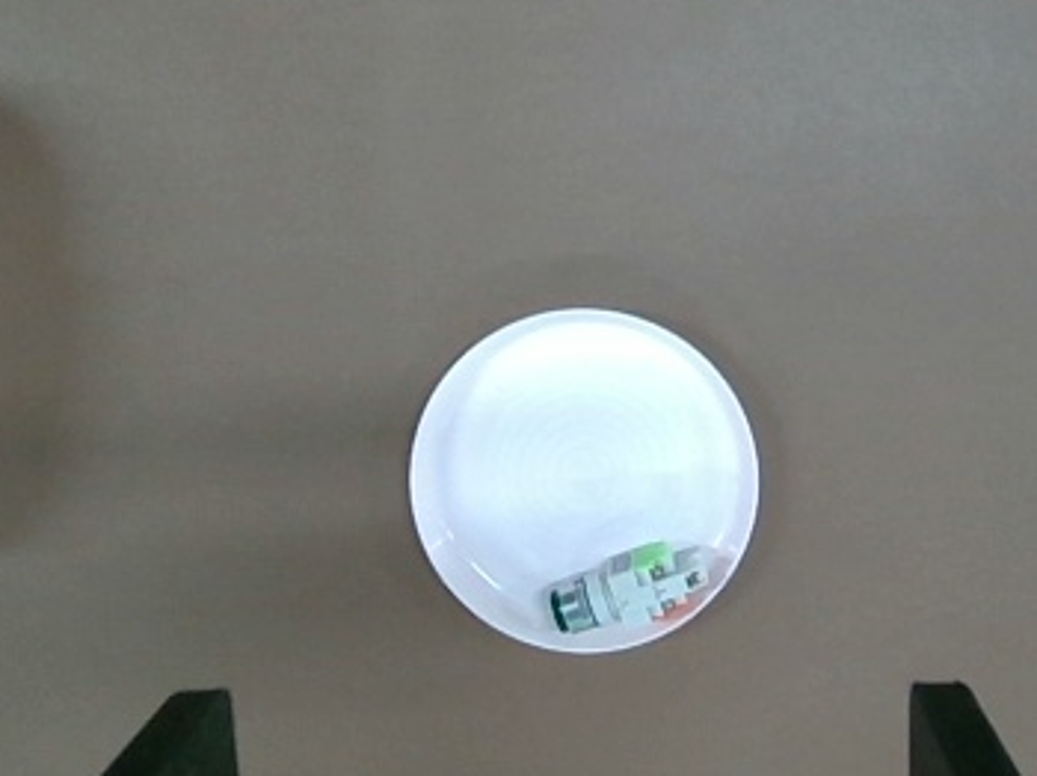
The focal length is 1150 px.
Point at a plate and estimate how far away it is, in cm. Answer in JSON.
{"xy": [579, 436], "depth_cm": 61.7}
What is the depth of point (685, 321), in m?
0.616
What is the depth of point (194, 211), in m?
0.617
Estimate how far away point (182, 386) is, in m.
0.623
